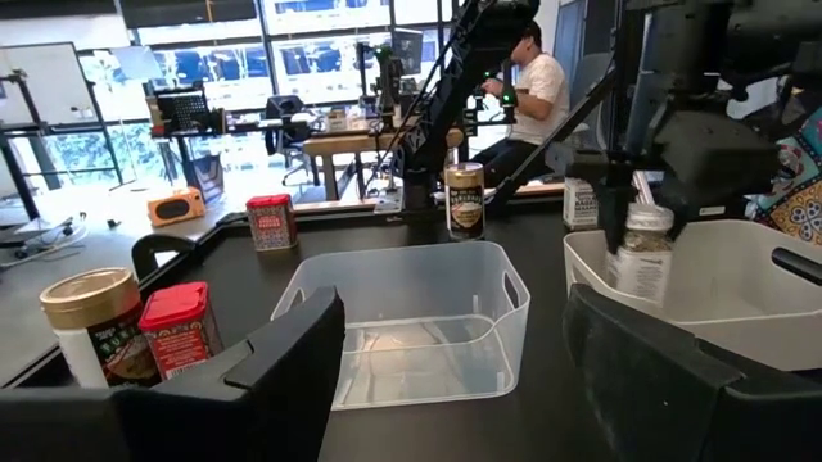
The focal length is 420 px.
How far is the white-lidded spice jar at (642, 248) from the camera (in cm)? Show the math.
Real size ≈ 7.1 cm
Edge pixels: (631, 294), (653, 205)
Apparent size = √((653 - 631)² + (294 - 205)²) = 92 px
Depth = focal length · real size / apparent size = 420 · 7.1 / 92 = 32.4 cm
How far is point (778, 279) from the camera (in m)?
0.395
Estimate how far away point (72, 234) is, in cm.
293.4
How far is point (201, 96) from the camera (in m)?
2.735
